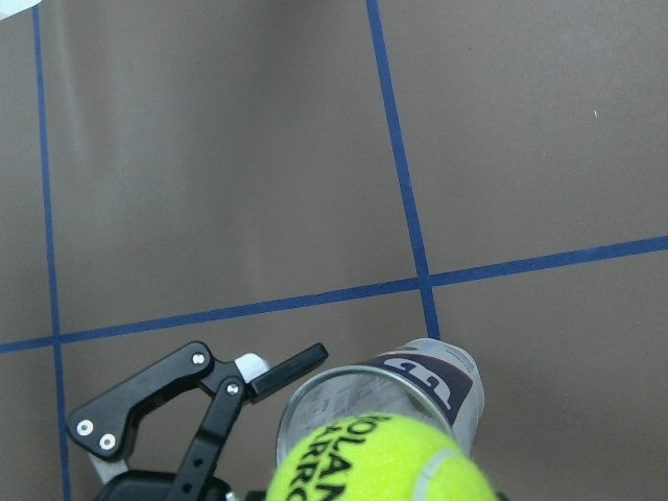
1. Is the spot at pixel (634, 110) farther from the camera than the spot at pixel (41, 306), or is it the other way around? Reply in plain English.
Measured from the camera, the farther of the spot at pixel (634, 110) and the spot at pixel (41, 306) is the spot at pixel (41, 306).
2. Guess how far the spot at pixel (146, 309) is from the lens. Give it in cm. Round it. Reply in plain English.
From the lens, the spot at pixel (146, 309) is about 48 centimetres away.
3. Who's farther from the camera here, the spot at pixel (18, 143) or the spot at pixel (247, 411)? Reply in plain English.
Between the spot at pixel (18, 143) and the spot at pixel (247, 411), the more distant from the lens is the spot at pixel (18, 143).
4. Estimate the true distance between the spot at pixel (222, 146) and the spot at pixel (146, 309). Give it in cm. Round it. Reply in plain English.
From the spot at pixel (222, 146) to the spot at pixel (146, 309) it is 18 centimetres.
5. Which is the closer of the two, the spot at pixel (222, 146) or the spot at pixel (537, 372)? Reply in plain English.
Of the spot at pixel (222, 146) and the spot at pixel (537, 372), nearest the camera position is the spot at pixel (537, 372).
